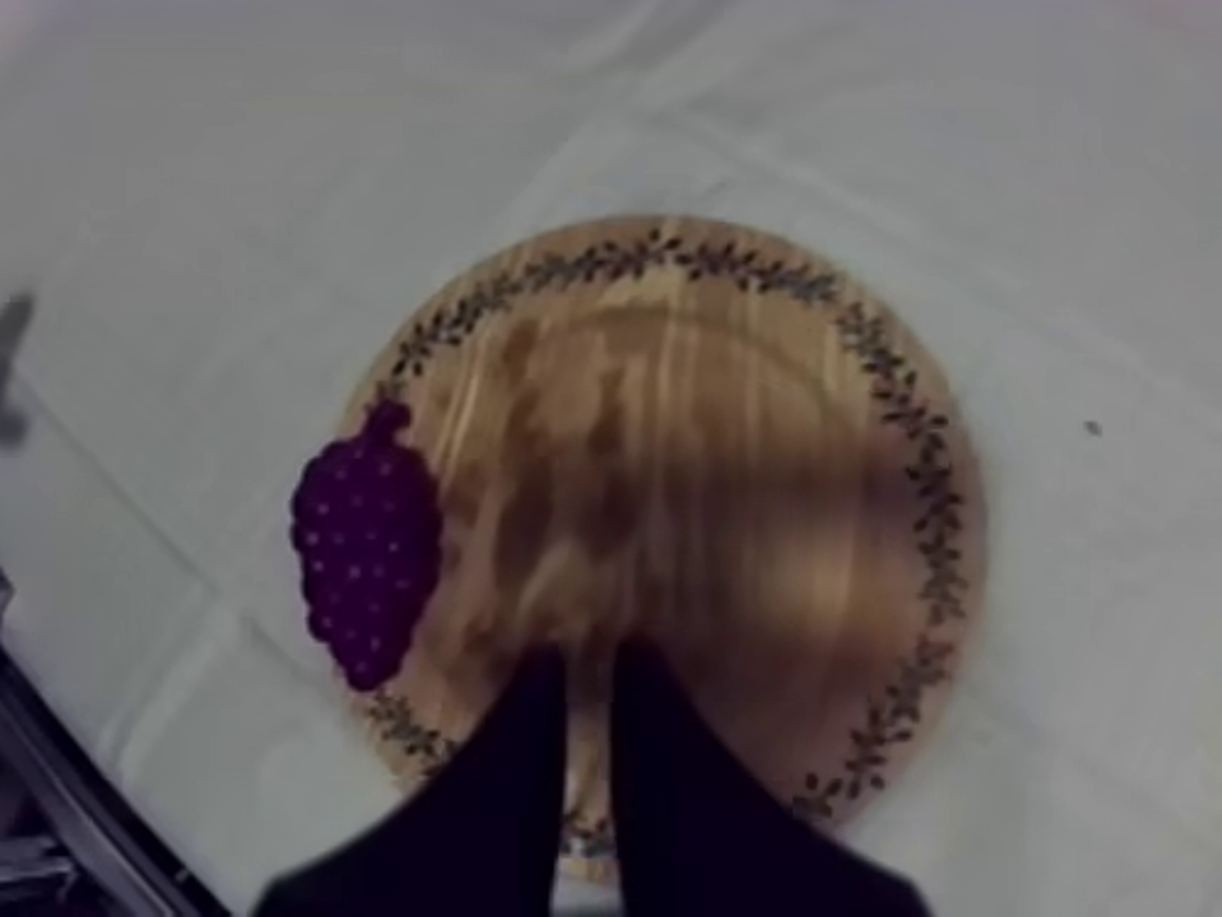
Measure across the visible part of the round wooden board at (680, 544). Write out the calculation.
Physical span ≈ 23.9 cm
Opposite edges: (444, 557), (980, 529)
Span in the image = √((980 - 444)² + (557 - 529)²) = 537 px
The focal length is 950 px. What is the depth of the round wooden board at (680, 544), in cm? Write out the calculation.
Distance from the camera = focal length × physical span / span in the image = 950 × 23.9 / 537 = 42.3 cm
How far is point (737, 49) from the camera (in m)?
0.469
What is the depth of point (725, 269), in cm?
43.3
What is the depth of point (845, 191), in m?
0.440
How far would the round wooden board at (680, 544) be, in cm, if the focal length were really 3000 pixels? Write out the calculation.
Distance from the camera = focal length × physical span / span in the image = 3000 × 23.9 / 537 = 133.5 cm
